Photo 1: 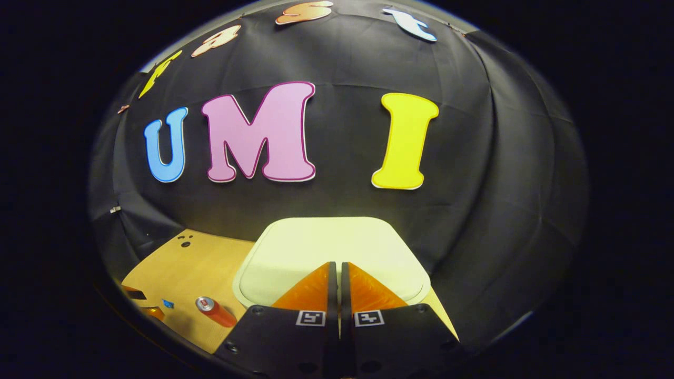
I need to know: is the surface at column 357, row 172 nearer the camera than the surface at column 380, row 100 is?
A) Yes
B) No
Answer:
B) No
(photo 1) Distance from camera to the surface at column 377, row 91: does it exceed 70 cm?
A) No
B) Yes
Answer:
A) No
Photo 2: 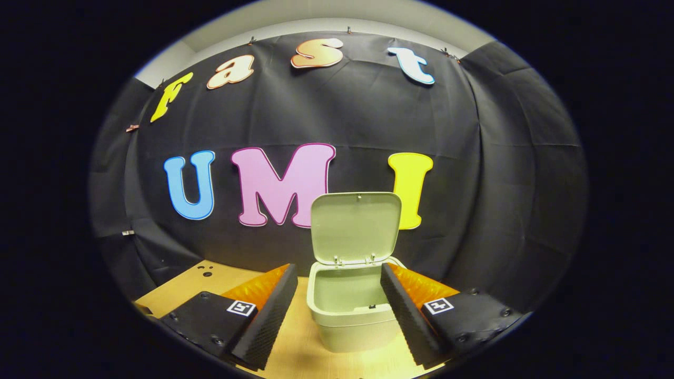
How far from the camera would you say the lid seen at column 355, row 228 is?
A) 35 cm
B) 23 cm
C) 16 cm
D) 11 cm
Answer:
A) 35 cm
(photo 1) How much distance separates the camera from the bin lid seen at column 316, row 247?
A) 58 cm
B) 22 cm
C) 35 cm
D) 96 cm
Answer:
B) 22 cm
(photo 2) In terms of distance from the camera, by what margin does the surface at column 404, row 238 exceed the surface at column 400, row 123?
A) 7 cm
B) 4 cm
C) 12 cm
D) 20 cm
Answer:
C) 12 cm
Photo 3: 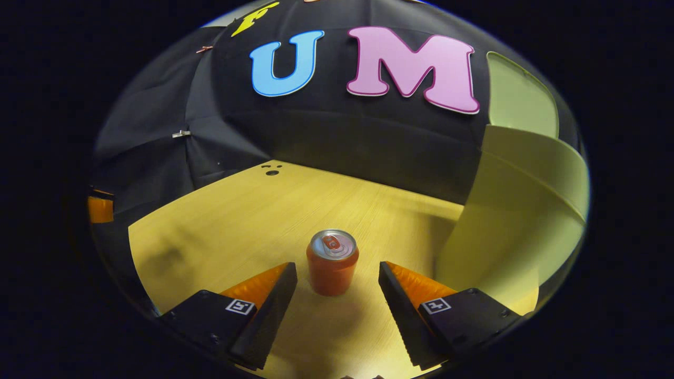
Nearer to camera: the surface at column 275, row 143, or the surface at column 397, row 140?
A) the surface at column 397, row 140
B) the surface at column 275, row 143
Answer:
A) the surface at column 397, row 140
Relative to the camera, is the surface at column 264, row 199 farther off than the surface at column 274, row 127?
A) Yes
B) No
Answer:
B) No
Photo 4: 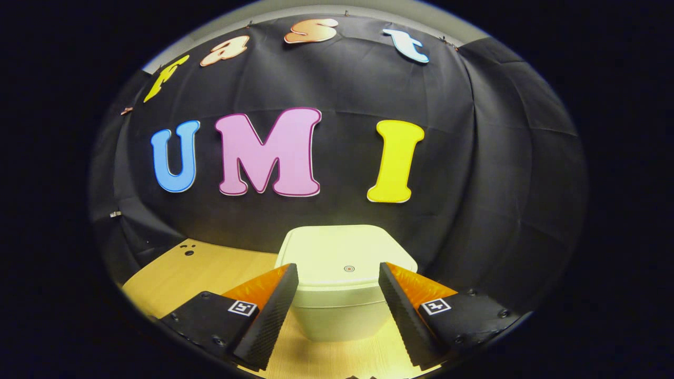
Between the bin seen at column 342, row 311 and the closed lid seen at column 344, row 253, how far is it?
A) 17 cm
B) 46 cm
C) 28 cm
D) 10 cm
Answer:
D) 10 cm
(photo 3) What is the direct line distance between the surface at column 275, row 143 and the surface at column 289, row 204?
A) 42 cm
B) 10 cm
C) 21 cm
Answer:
A) 42 cm
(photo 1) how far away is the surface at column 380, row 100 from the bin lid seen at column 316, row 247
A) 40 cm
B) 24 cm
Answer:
A) 40 cm
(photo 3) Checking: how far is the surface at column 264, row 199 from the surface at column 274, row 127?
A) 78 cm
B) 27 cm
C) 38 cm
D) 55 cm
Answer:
C) 38 cm
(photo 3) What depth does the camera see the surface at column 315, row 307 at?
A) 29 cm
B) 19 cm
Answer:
B) 19 cm
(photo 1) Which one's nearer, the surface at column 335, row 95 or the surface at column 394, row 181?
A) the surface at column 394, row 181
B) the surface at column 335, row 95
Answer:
B) the surface at column 335, row 95
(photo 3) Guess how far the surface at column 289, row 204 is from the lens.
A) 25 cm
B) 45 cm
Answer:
B) 45 cm
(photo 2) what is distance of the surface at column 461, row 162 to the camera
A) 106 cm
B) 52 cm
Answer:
B) 52 cm
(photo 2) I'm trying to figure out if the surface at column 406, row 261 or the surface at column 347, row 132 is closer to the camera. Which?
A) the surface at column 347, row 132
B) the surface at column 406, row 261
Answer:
A) the surface at column 347, row 132
